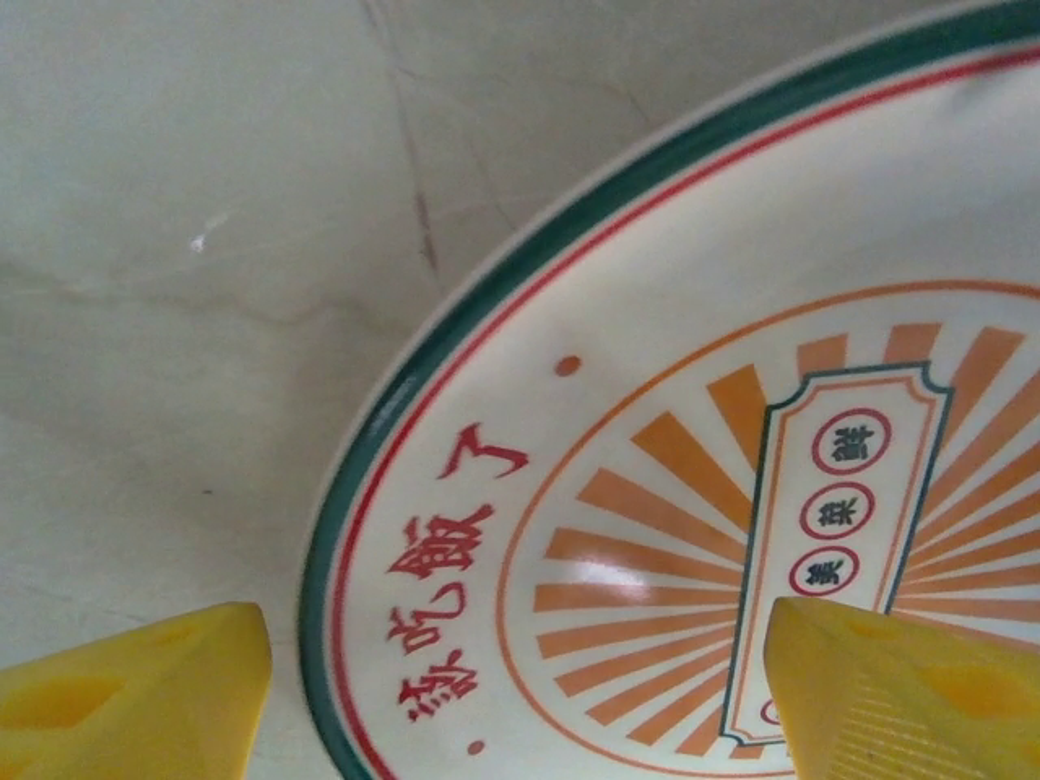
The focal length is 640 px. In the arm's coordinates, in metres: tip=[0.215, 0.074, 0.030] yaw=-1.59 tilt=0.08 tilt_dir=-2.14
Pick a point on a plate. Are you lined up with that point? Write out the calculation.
Plate: at (741, 382)
Where the gripper would land: (513, 609)
Error right in the picture ≈ 0.030 m
Error up in the picture ≈ 0.037 m
Picture right, in the arm's axes = (cos(yaw), sin(yaw)) = (cos(-1.59), sin(-1.59)) = (-0.019, -1.000)
Picture up, in the arm's axes = (-sin(yaw), cos(yaw)) = (1.000, -0.019)
Move = error right × picture right + error up × picture up = 0.030 × (-0.019, -1.000) + 0.037 × (1.000, -0.019) = (0.036, -0.031) m
New position = tip + move = (0.215, 0.074) + (0.036, -0.031) = (0.251, 0.043) m
Length of the move = √(0.036² + (-0.031)²) = 0.048 m
Lined up (within 0.02 m)? 0.048 ≥ 0.02, so no
